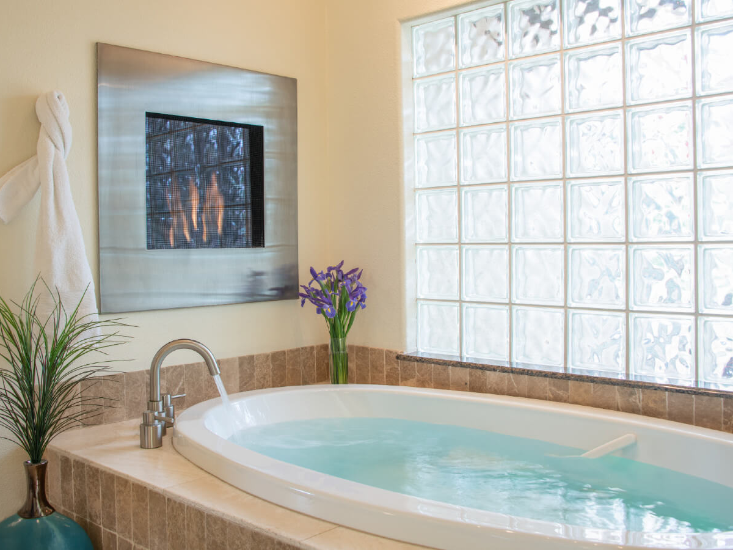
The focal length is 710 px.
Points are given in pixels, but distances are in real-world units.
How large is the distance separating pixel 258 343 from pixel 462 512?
5.40 feet

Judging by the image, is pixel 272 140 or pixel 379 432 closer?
pixel 379 432

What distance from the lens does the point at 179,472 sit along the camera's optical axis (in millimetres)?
1845

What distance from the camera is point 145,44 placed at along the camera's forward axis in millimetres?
2491

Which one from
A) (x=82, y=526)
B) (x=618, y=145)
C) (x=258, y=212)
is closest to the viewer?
(x=82, y=526)

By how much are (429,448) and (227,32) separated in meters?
1.75

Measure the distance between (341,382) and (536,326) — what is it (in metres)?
0.84

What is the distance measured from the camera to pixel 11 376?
211 cm

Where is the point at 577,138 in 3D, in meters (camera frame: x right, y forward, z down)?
(0.74, 2.50, -0.48)

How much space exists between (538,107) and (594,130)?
229mm

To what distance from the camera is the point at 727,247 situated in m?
2.20

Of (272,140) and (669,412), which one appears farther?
(272,140)

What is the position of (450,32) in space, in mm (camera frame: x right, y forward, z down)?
(333, 2820, -964)

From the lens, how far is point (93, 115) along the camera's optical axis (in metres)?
2.35

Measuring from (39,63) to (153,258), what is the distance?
0.73 metres

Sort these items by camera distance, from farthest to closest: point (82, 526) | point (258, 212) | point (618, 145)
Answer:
point (258, 212) > point (618, 145) > point (82, 526)

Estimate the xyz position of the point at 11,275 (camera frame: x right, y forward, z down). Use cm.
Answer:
(-110, 216, 0)

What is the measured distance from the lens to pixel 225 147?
2.74 meters

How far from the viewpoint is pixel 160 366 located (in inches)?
91.9

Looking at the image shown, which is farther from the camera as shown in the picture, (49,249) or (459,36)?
(459,36)

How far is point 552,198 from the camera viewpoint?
2.57m

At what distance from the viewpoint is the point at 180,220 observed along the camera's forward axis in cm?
258

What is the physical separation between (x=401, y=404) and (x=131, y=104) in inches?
56.7
